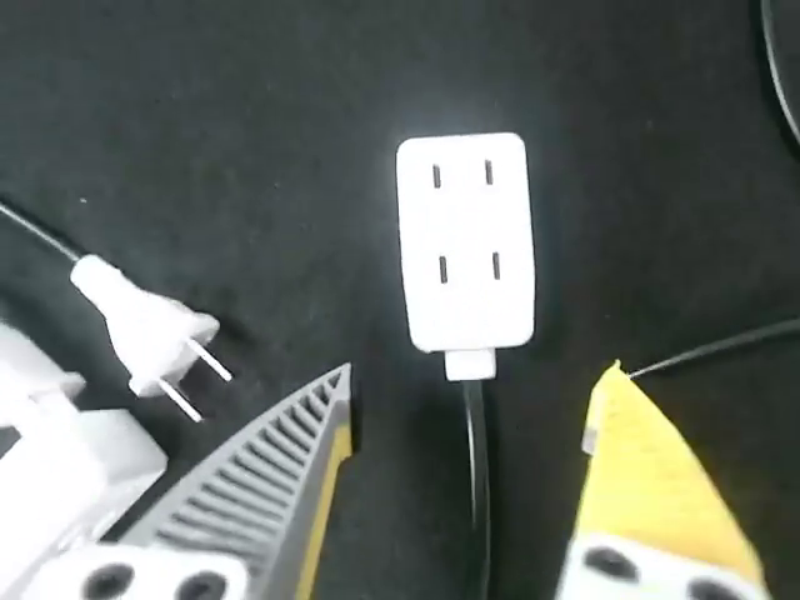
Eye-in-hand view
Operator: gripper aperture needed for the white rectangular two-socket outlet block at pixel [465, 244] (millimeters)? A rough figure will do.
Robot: Something like 30mm.
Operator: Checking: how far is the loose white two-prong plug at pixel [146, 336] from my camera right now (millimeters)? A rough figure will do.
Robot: 135mm or so.
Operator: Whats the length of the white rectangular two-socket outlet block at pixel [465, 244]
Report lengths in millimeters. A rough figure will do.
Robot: I'd say 58mm.
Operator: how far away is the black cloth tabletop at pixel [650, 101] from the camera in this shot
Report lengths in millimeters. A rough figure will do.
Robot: That's 149mm.
